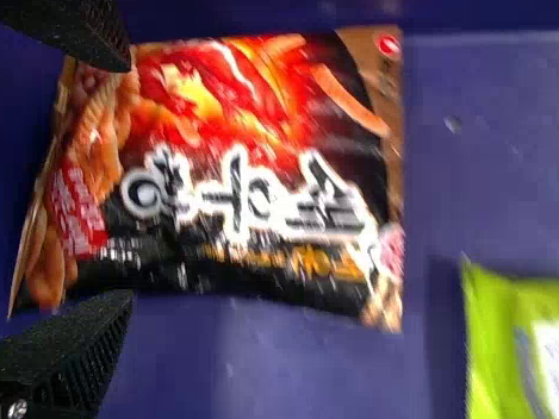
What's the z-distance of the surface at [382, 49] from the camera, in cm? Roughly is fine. about 25 cm
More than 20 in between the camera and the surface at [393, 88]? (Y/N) N
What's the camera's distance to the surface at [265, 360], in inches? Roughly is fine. about 11 in
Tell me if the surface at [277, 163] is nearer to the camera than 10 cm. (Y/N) N
